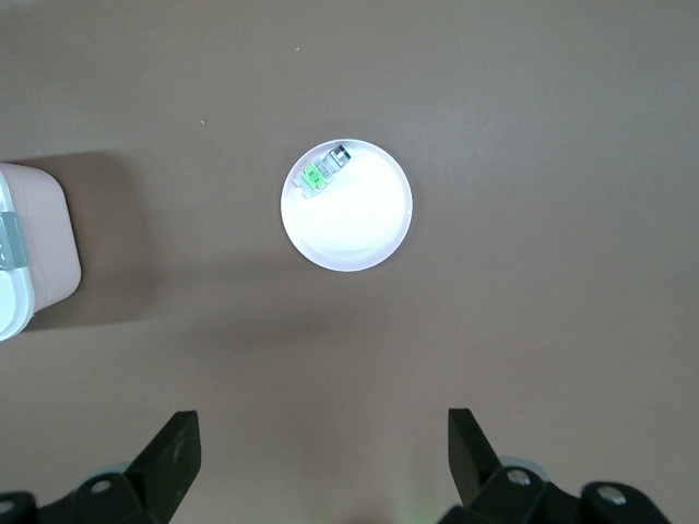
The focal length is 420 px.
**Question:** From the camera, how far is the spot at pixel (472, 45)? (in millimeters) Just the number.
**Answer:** 568

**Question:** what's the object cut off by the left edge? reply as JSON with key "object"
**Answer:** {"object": "white lidded container"}

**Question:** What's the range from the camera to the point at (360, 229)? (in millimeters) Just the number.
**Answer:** 614

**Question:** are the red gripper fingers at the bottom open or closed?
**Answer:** Open, but they're black, not red.

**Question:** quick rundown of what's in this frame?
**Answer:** A white plate holding a small clear and green piece sits on a plain grey-brown surface, with a white lidded container at the left edge and black gripper fingers at the bottom.

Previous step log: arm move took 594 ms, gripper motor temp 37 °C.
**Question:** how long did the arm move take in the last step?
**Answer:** The arm move took 594 ms.

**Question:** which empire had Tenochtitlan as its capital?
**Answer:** The Aztec Empire

